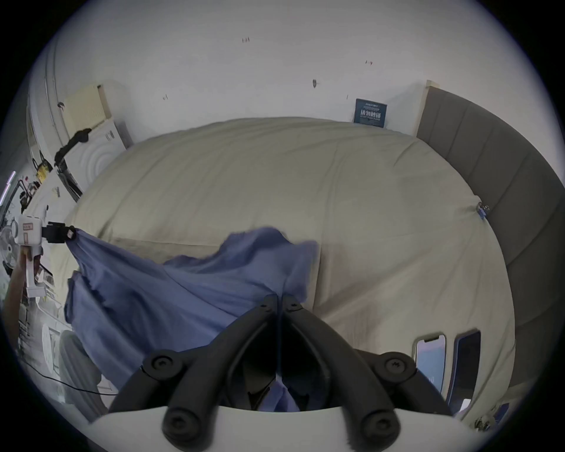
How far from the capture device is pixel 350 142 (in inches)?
19.25

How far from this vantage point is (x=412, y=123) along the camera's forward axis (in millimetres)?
640

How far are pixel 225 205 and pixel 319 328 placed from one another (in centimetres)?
30.8

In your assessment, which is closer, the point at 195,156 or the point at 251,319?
the point at 251,319

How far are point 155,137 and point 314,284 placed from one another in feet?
4.477

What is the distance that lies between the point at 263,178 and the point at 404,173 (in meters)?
0.374

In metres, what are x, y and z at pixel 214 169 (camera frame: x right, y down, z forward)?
(-0.192, -0.161, 0.429)

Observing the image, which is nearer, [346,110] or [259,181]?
[259,181]

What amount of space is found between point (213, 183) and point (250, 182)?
98mm

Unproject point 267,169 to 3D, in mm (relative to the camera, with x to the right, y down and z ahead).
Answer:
(-39, -141, 400)

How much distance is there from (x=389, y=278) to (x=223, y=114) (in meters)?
1.109

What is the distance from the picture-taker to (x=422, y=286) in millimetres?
195

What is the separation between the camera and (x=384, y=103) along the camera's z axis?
619mm

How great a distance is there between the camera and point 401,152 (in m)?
0.440

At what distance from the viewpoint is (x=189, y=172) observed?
43.7 centimetres

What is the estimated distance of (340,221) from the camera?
28.6 centimetres

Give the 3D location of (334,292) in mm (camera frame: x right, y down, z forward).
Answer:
(72, 93, 214)

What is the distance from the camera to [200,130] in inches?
28.30

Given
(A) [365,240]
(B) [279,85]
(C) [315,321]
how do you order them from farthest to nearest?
(B) [279,85] → (A) [365,240] → (C) [315,321]

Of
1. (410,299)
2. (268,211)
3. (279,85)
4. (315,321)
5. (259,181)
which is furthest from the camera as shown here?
(279,85)

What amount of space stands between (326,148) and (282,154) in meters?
0.136

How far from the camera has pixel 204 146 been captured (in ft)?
1.796
